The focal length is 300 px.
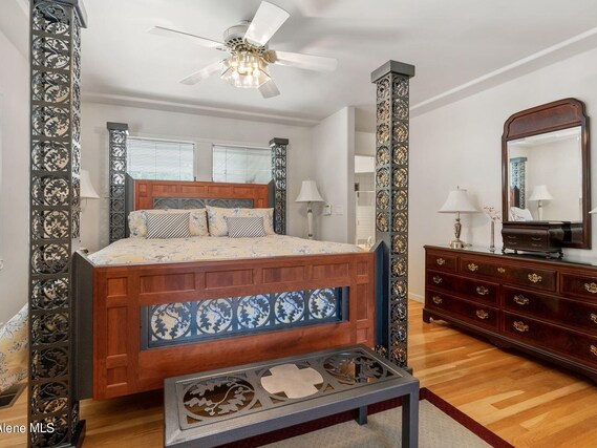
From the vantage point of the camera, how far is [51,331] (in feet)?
4.52

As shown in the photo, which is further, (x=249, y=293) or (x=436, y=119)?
(x=436, y=119)

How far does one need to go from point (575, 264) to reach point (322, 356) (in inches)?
79.7

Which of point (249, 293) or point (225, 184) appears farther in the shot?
point (225, 184)

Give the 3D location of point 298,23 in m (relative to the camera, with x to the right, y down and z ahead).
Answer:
(-0.01, -1.49, 2.22)

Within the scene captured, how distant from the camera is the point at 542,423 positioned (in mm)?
1805

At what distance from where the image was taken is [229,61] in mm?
2223

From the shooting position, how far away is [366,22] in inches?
88.3

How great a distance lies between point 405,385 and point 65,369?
162cm

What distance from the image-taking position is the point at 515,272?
8.71 ft

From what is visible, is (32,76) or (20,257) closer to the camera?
(32,76)

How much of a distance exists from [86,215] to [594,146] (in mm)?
5256

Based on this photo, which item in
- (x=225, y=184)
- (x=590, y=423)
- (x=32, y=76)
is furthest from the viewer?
(x=225, y=184)

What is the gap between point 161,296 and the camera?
160cm

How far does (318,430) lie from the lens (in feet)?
5.65

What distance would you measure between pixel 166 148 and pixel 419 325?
12.7 ft

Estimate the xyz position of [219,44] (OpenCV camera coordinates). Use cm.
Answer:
(-55, -124, 205)

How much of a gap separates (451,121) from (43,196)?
411cm

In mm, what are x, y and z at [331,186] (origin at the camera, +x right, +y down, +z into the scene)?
(464, -552, 4411)

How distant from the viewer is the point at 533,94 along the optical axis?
2.99 meters

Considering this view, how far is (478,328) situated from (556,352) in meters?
0.59

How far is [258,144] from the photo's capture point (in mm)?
4522

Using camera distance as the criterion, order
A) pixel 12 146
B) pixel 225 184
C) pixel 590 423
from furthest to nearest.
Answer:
1. pixel 225 184
2. pixel 12 146
3. pixel 590 423
